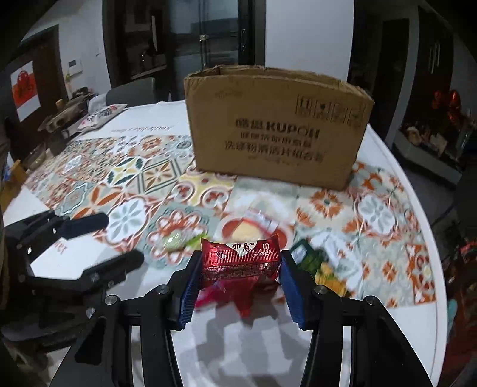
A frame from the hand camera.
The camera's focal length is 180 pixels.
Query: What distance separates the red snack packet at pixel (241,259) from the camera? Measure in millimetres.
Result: Approximately 101 mm
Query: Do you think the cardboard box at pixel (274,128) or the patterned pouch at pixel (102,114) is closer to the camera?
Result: The cardboard box
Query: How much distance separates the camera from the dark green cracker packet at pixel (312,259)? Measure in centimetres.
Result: Approximately 16.1 cm
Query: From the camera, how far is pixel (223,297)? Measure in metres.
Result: Approximately 0.147 m
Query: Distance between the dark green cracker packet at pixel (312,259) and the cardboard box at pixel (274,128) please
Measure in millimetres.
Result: Approximately 154 mm
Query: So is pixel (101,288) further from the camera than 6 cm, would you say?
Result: Yep
